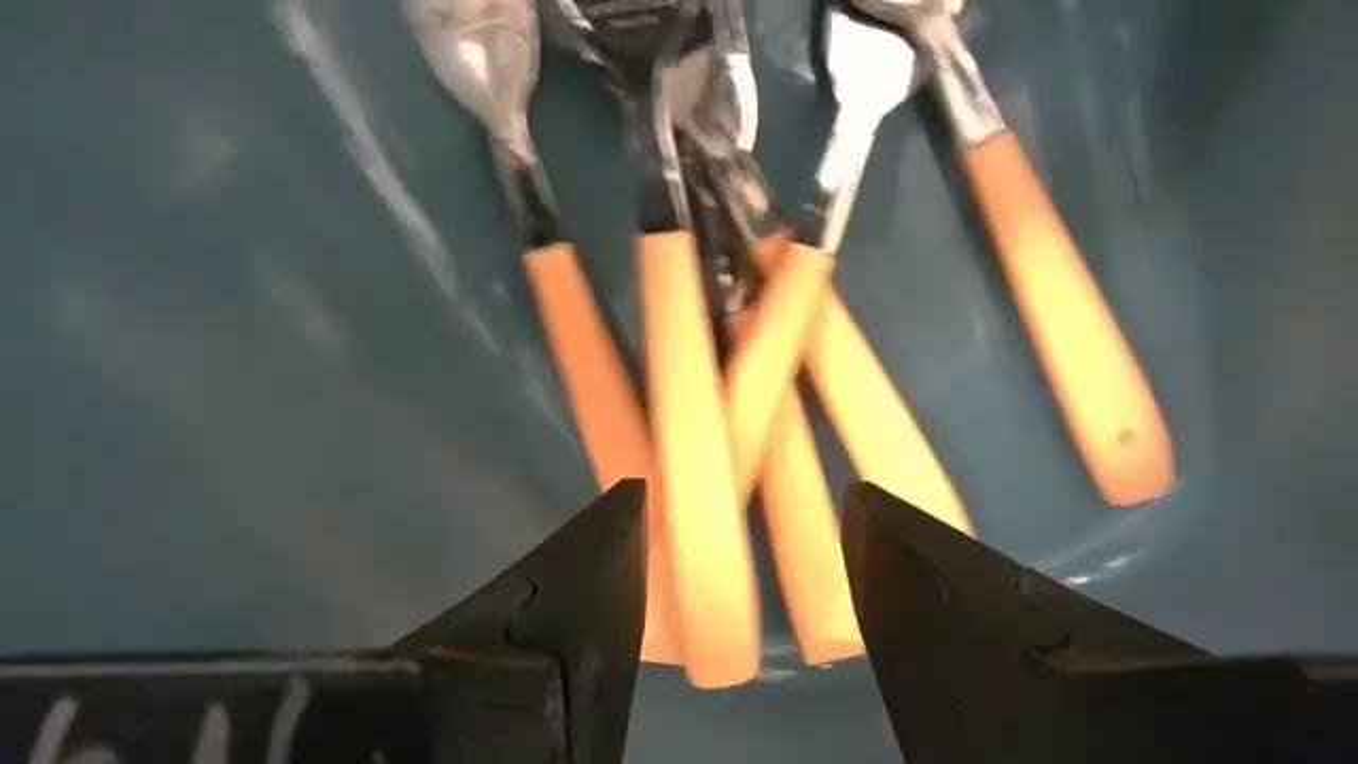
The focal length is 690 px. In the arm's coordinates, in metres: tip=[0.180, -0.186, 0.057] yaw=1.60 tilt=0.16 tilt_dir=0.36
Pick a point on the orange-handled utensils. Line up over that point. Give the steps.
Orange-handled utensils: pixel (701, 425)
Spot straight below the gripper: (725, 398)
Error right in the image: about -0.005 m
Error up in the image: about -0.004 m
Image right, in the arm's axes = (cos(yaw), sin(yaw)) = (cos(1.60), sin(1.60)) = (-0.029, 1.000)
Image up, in the arm's axes = (-sin(yaw), cos(yaw)) = (-1.000, -0.029)
Move = error right * image right + error up * image up = -0.005 * (-0.029, 1.000) + (-0.004) * (-1.000, -0.029) = (0.004, -0.005) m
Target = tip + move = (0.180, -0.186) + (0.004, -0.005) = (0.184, -0.191) m
Distance to move = sqrt(0.004^2 + (-0.005)^2) = 0.006 m
Lined up already (within 0.02 m)? 0.006 < 0.02, so yes
